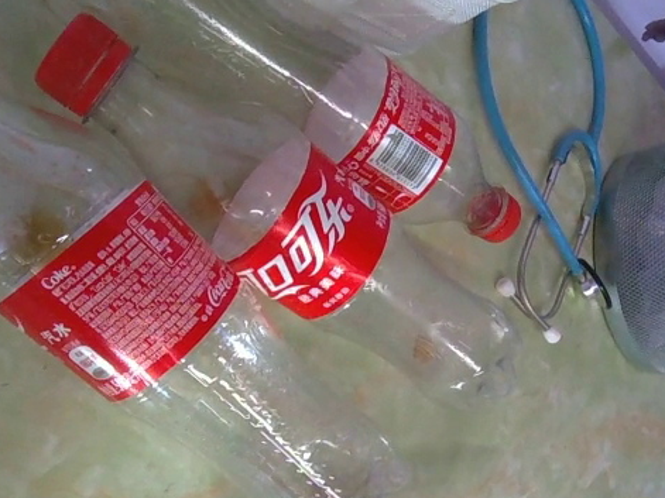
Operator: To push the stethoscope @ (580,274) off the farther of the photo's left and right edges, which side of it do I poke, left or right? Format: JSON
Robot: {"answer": "right"}
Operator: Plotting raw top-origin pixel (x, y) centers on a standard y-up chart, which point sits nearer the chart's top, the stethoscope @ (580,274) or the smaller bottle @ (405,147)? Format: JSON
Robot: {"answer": "the stethoscope"}
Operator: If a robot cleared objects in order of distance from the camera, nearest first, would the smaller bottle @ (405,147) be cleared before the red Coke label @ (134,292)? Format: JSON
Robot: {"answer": "no"}
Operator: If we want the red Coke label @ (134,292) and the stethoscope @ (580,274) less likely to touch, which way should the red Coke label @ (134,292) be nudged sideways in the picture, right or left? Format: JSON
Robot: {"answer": "left"}
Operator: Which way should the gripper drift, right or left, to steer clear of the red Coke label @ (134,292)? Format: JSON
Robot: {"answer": "right"}
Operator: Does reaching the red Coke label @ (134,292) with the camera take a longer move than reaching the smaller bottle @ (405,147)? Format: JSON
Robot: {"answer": "no"}
